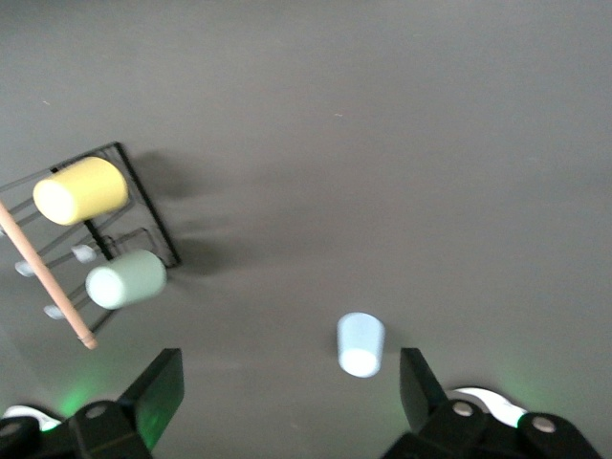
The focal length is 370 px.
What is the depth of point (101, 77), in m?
0.53
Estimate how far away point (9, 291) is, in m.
0.75
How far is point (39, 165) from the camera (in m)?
0.61
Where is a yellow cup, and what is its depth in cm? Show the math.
Pixel: (86, 190)
Edges: (71, 165), (89, 217)
Span in the image = sqrt((89 - 71)**2 + (217 - 165)**2) = 55 px
Real span ~ 7.3 cm
Distance from the camera = focal length * real span / span in the image = 370 * 7.3 / 55 = 49.1 cm
